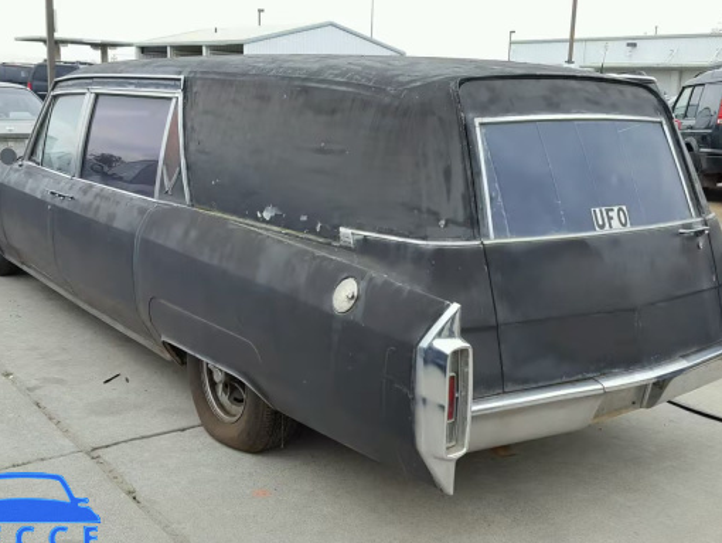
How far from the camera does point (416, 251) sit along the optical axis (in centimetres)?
296

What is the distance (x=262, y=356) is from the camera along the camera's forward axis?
3236 mm

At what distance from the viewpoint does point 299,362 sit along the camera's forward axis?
3068 millimetres

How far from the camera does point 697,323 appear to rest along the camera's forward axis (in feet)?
11.4

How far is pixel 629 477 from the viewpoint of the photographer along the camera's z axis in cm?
371

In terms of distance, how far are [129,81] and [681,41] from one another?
129ft

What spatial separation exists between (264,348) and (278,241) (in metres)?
0.42

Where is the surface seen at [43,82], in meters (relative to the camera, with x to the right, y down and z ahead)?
(-8.15, -4.83, 21.49)

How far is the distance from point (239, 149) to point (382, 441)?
5.18 feet

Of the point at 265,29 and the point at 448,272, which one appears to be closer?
the point at 448,272

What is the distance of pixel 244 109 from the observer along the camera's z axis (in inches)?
148

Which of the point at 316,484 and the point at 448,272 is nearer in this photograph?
the point at 448,272

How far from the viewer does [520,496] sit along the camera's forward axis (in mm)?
3512

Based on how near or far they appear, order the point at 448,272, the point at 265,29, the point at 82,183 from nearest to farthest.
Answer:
the point at 448,272 → the point at 82,183 → the point at 265,29

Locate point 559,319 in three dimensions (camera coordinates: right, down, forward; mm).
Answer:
(735, 178, 3066)

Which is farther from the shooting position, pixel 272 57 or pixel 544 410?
pixel 272 57

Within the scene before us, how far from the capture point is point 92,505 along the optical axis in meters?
3.30

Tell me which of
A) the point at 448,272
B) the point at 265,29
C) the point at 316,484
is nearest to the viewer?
the point at 448,272

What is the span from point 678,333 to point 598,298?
503mm

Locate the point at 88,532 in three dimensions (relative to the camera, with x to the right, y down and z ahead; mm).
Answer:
(-1008, 963, 3123)

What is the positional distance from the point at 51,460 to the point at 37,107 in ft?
24.8

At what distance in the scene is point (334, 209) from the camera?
10.8 feet

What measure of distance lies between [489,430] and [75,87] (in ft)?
12.0
